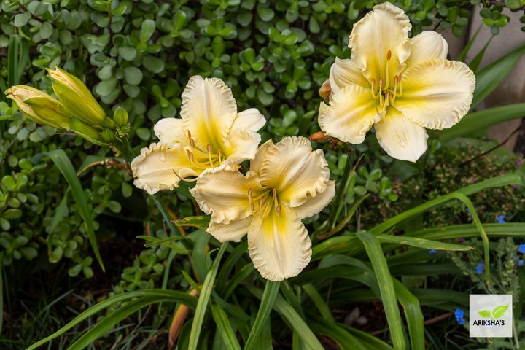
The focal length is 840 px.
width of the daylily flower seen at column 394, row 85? 12.9 cm
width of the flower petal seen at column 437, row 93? 5.6 cm
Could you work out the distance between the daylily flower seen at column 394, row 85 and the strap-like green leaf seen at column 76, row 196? 32.1 cm
